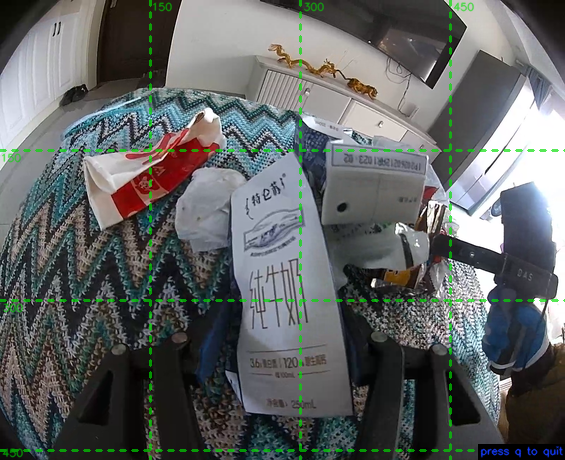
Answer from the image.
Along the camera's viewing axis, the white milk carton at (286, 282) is 97 mm out.
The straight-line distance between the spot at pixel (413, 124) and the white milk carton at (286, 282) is 2057 mm.
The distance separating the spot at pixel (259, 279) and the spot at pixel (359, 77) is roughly 1786 mm.
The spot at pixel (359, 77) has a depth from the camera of 1233 mm.
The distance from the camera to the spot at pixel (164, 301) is 109 mm.
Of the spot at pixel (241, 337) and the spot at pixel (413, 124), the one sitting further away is the spot at pixel (413, 124).
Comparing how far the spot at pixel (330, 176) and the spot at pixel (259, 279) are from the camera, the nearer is the spot at pixel (330, 176).
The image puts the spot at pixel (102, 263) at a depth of 104 mm.
